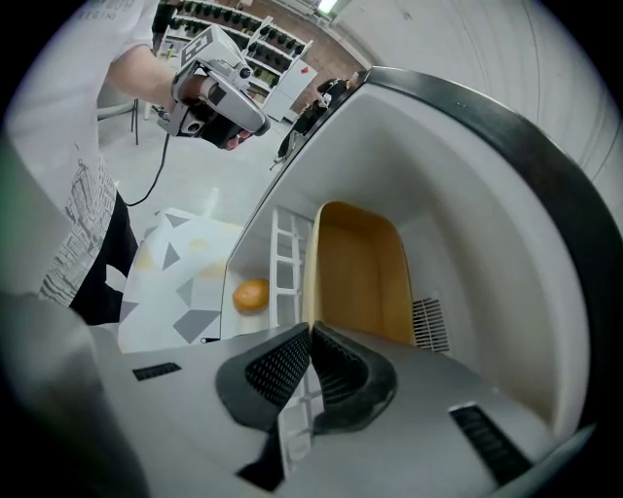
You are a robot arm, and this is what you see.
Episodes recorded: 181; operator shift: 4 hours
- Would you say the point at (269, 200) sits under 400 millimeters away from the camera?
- Yep.
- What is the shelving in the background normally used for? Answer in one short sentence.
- Shelving is normally used for storing and organising items.
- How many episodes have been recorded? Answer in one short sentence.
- 181 episodes have been recorded.
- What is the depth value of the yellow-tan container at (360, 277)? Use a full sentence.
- The yellow-tan container at (360, 277) has a depth from the camera of 163 millimeters.
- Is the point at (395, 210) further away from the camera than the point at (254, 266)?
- Nope.
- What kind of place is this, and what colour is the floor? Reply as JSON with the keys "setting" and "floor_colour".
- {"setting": "indoor room with shelves, like a workshop or lab", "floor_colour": "light grey"}
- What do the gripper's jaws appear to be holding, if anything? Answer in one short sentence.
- The gripper appears to be gripping part of a white plastic rack with rectangular openings.
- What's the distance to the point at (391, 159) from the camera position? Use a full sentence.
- The z-distance from the camera to the point at (391, 159) is 122 millimeters.
